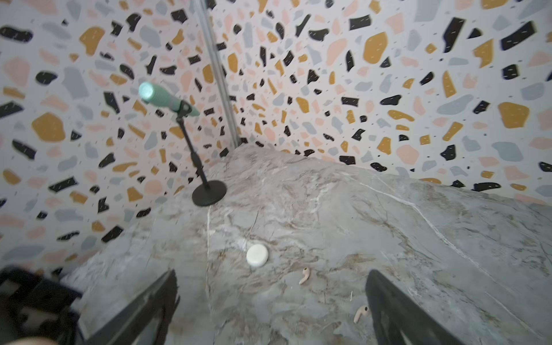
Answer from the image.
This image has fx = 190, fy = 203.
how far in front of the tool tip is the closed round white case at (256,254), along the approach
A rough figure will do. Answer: 0.25 m
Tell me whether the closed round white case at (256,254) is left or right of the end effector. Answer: left
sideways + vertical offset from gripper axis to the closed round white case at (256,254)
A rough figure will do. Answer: left: 0.03 m and down: 0.27 m
